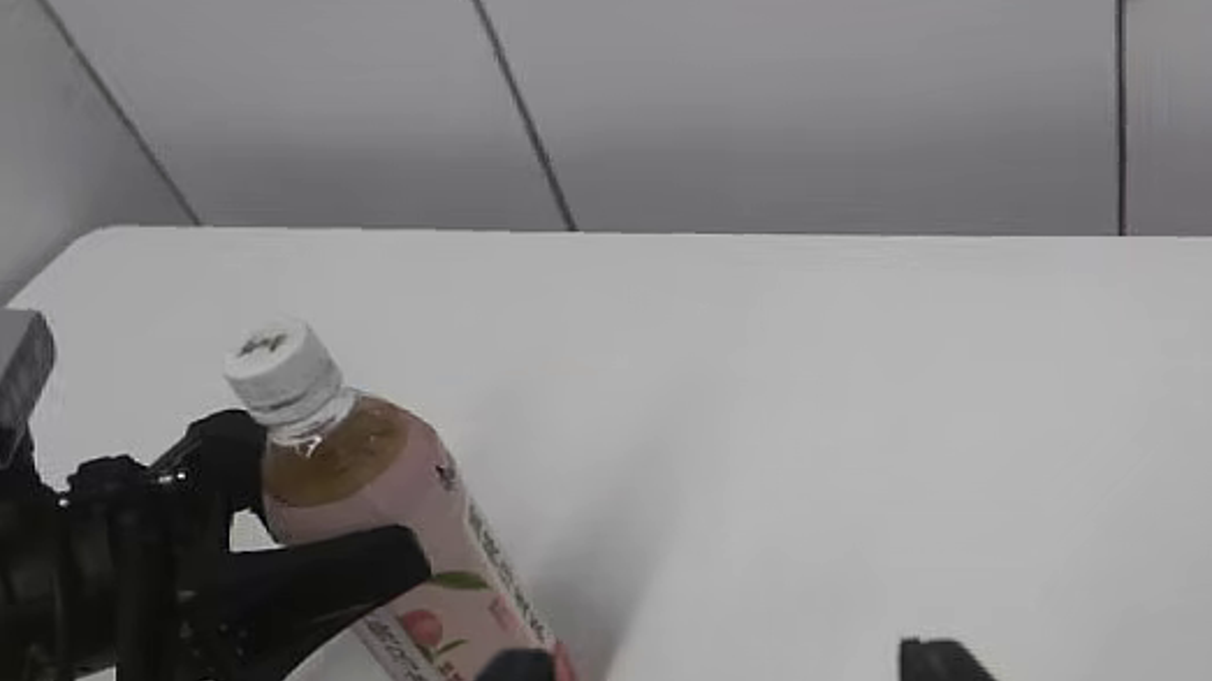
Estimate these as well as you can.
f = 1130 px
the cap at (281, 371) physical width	3.0 centimeters
